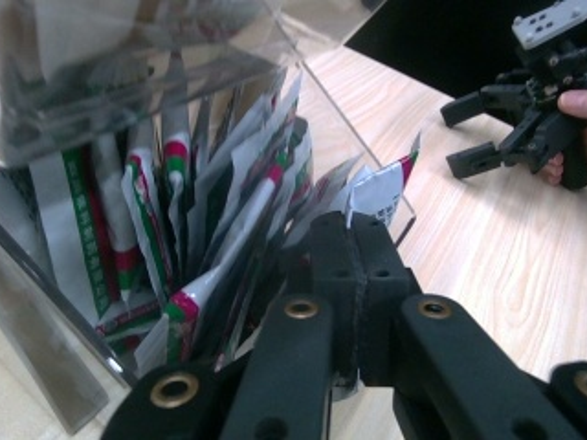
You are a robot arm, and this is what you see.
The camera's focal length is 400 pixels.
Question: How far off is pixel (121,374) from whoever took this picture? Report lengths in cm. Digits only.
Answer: 8.4

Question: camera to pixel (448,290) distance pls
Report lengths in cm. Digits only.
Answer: 25.1

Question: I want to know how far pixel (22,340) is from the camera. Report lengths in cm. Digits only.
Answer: 12.4

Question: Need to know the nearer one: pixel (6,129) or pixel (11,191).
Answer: pixel (6,129)

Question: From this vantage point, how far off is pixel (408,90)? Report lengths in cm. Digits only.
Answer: 46.6

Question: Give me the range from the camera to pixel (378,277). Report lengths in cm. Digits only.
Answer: 8.0

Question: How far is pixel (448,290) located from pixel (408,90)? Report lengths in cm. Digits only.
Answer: 29.5

